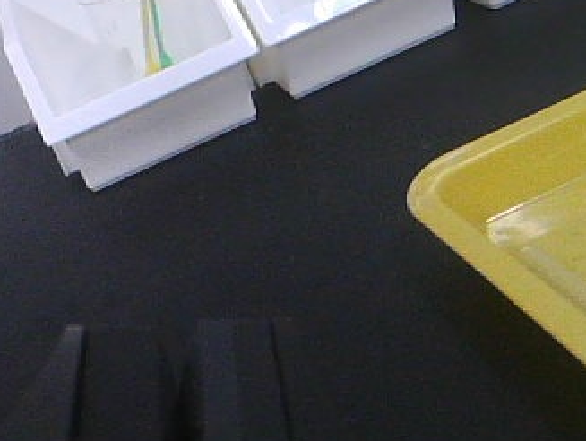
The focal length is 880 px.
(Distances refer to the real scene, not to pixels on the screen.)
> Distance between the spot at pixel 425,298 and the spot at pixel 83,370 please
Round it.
About 12in
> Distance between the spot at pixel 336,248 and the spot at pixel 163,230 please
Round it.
About 5in
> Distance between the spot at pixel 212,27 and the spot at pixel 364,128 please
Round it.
About 5in
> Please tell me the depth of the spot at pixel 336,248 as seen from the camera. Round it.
About 18in
